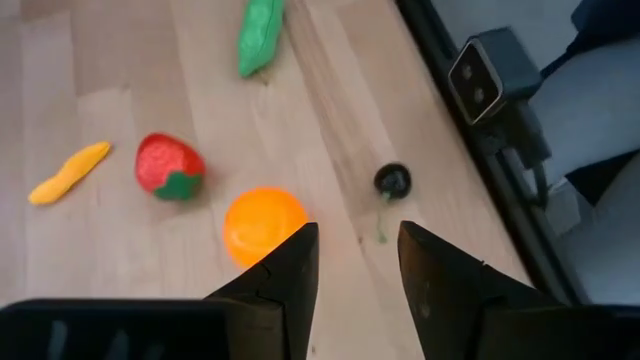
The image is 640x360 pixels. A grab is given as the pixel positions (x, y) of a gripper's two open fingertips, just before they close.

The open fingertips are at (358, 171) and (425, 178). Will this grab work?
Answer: Yes

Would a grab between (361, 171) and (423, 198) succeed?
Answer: Yes

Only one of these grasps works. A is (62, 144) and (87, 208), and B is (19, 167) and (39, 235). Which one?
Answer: A

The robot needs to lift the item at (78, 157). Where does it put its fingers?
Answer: [[64, 159], [89, 187]]

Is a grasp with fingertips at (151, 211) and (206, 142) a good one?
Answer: Yes

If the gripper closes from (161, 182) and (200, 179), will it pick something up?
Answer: No

